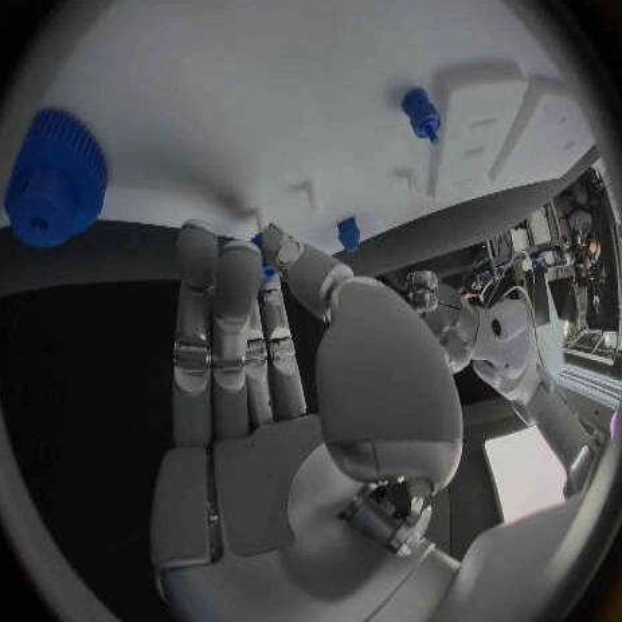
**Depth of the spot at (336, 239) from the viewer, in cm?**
22.2

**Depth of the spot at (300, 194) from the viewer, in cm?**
11.9

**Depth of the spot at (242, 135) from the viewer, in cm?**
6.4

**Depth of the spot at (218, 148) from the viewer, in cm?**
6.6

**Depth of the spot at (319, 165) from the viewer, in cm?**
9.7

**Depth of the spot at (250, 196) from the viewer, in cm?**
10.7

